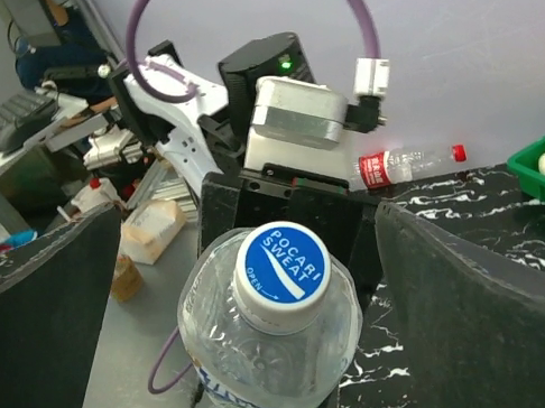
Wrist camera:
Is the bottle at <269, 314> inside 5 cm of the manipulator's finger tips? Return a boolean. True
